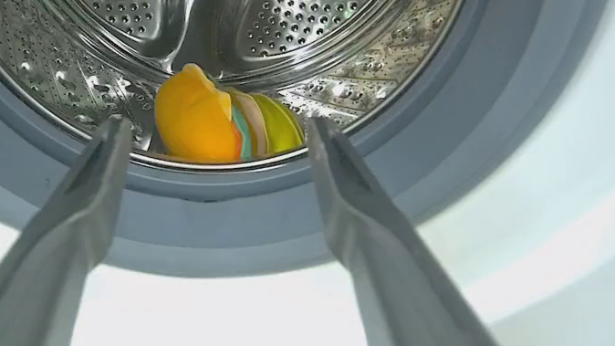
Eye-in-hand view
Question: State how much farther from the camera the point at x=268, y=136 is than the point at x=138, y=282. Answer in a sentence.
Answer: The point at x=268, y=136 is farther from the camera than the point at x=138, y=282 by 148 millimetres.

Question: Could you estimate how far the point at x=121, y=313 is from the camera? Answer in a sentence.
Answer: From the lens, the point at x=121, y=313 is about 309 millimetres away.

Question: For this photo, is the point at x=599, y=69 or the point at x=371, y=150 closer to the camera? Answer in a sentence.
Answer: Between the point at x=599, y=69 and the point at x=371, y=150, the one more in the foreground is the point at x=599, y=69.

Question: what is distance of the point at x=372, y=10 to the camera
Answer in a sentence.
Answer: Along the camera's viewing axis, the point at x=372, y=10 is 579 millimetres out.

